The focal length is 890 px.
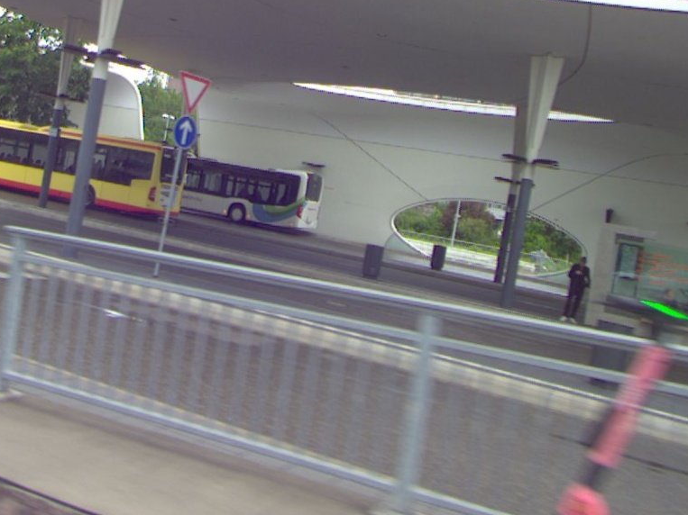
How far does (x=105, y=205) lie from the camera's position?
35667 millimetres

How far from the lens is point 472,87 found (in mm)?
31776

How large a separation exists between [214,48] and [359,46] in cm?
678

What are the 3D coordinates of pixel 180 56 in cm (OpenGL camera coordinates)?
(-648, 774, -3466)

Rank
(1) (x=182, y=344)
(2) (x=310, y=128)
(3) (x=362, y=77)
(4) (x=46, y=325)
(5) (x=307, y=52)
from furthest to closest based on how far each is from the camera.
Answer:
1. (2) (x=310, y=128)
2. (3) (x=362, y=77)
3. (5) (x=307, y=52)
4. (1) (x=182, y=344)
5. (4) (x=46, y=325)

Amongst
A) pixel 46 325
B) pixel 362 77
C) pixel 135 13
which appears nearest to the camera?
pixel 46 325

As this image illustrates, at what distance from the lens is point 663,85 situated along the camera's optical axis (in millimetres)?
26328

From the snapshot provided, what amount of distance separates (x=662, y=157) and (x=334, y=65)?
59.7 feet

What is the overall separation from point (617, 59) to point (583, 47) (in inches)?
39.0

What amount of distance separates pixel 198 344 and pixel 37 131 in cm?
3045

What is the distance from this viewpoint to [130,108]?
52.5m

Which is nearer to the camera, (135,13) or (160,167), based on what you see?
(135,13)

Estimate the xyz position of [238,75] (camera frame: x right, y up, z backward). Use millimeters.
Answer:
(-4516, 7551, -37951)

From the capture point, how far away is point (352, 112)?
46.5m

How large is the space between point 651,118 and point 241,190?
1975 cm

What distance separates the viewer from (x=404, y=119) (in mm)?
46065

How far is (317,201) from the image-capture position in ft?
150

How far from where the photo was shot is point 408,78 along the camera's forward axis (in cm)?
3186

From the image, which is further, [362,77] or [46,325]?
[362,77]

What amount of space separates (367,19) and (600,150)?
23226 mm

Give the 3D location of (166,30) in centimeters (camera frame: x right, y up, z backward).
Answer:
(-590, 735, -2900)

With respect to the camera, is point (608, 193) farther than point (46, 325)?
Yes

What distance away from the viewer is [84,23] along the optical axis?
30.1m
